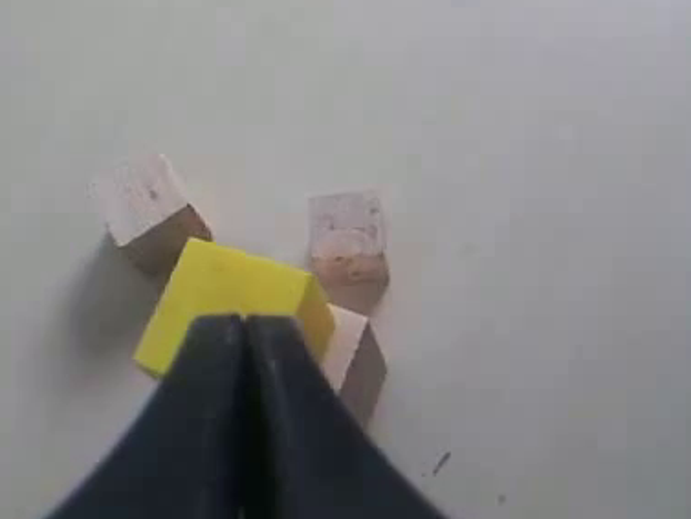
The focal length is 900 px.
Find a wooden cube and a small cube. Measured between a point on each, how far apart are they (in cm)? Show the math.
Wooden cube: at (349, 261), depth ≈ 48.9 cm
Small cube: at (142, 200), depth ≈ 52.2 cm
Offset in the image plane ≈ 12.0 cm
Depth offset = 52.2 - 48.9 = 3.3 cm
Total distance = sqrt(offset in the image plane^2 + depth offset^2) = sqrt(12.0^2 + 3.3^2) = 12.4 cm
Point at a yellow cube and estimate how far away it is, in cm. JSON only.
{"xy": [219, 279], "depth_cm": 38.5}
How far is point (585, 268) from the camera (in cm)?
48.9
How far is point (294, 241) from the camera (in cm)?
54.0
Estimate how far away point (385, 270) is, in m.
0.500
